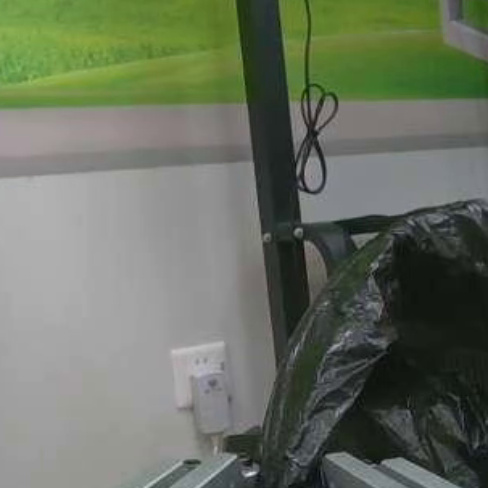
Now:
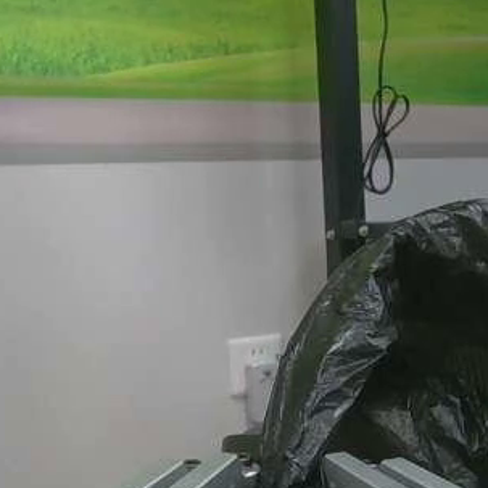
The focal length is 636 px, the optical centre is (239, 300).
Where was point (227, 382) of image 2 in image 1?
[173, 394]
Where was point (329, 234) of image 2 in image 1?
[265, 237]
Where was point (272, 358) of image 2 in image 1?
[216, 367]
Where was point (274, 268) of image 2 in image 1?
[213, 274]
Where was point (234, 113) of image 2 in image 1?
[161, 118]
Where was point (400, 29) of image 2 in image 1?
[326, 26]
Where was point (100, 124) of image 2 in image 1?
[21, 136]
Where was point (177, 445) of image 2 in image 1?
[124, 463]
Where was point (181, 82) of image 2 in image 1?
[104, 89]
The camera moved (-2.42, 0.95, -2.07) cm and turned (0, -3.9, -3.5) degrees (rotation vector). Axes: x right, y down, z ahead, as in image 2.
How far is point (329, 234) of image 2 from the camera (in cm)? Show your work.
Same point in image 1: (265, 237)
Lens distortion: small
Without the rotation = (265, 237) rotated by (0, 3.9, 3.5) degrees = (312, 240)
Disparity in x = 312 - 329 = -17 px
Pixels from centre = 312 - 239 = 73 px
Depth = (focal length * move right - pixels from centre * move ahead) / disparity = (636 * (-2.42) - 73 * (-2.07)) / (-17) = (-1539.12 - (-151.11)) / (-17) = -1388.01 / (-17) = 81.6 cm
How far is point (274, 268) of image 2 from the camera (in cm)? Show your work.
Same point in image 1: (213, 274)
Lens distortion: small
Without the rotation = (213, 274) rotated by (0, 3.9, 3.5) degrees = (258, 274)
Disparity in x = 258 - 274 = -16 px
Pixels from centre = 258 - 239 = 19 px
Depth = (focal length * move right - pixels from centre * move ahead) / disparity = (636 * (-2.42) - 19 * (-2.07)) / (-16) = (-1539.12 - (-39.33)) / (-16) = -1499.79 / (-16) = 93.7 cm
